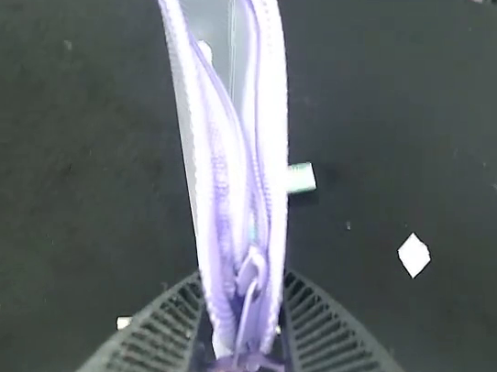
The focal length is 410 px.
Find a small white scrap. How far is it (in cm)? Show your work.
Location: (414, 253)
Endpoints: (402, 245), (424, 266)
Span in the image = √((424 − 402)² + (266 − 245)²) = 30 px
Physical span ≈ 2.4 cm
Distance from the camera = focal length × physical span ÷ span in the image = 410 × 2.4 ÷ 30 = 32.8 cm
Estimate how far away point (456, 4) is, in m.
0.399
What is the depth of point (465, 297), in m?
0.335
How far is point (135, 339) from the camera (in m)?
0.093
